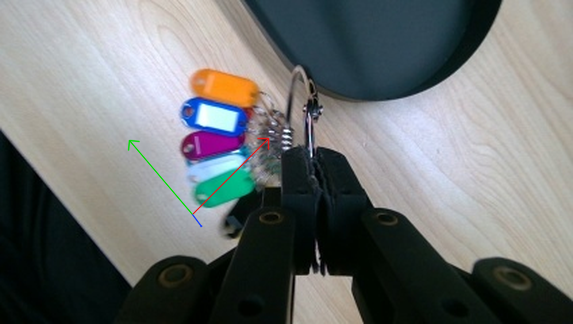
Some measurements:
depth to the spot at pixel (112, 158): 0.222 meters.
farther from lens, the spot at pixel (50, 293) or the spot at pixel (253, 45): The spot at pixel (50, 293).
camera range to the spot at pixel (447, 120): 0.223 meters.
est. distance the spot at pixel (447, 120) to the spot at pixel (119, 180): 0.255 meters.
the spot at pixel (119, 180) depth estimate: 0.225 meters.
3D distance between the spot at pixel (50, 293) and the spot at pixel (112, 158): 0.139 meters.
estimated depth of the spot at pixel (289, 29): 0.211 meters.
